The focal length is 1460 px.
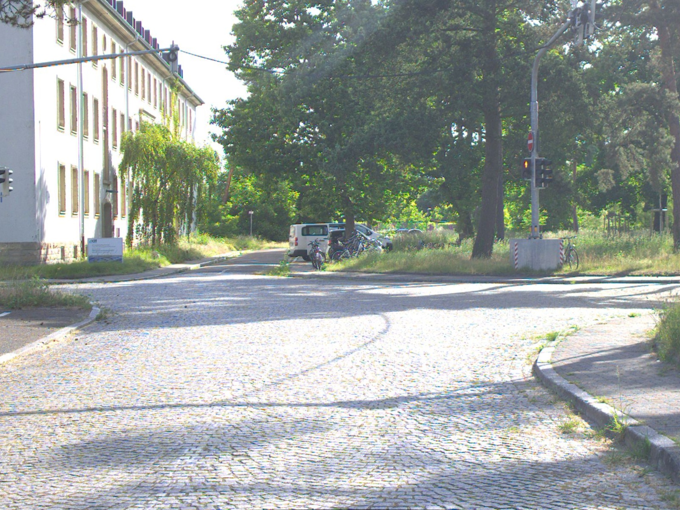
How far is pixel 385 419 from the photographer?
11.5 metres

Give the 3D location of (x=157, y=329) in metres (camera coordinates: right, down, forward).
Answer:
(-2.77, 1.12, 22.06)

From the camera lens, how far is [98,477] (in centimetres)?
892

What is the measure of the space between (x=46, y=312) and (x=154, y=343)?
614cm

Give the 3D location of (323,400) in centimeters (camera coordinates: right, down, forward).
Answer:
(-15, 127, 1280)

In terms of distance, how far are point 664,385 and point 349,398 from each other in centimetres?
288

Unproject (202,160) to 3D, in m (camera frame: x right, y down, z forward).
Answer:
(-6.91, -4.74, 73.44)

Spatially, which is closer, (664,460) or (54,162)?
(664,460)

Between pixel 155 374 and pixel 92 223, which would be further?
pixel 92 223

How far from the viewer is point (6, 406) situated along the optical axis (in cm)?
1281

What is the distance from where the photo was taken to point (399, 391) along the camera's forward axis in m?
13.6

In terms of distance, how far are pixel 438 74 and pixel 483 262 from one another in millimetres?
6630

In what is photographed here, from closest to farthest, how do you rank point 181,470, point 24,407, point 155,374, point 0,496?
point 0,496, point 181,470, point 24,407, point 155,374

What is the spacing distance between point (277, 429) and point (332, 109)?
171 feet

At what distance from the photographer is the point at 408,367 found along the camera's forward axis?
15.9 meters

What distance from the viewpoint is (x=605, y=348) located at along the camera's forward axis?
17.5m

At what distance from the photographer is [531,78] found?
152ft

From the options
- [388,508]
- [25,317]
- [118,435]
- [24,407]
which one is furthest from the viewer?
[25,317]

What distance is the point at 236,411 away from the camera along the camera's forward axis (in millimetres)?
11987

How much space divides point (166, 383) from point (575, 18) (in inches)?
1234

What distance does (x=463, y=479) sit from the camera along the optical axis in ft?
29.0

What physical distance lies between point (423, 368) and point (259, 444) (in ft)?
19.0
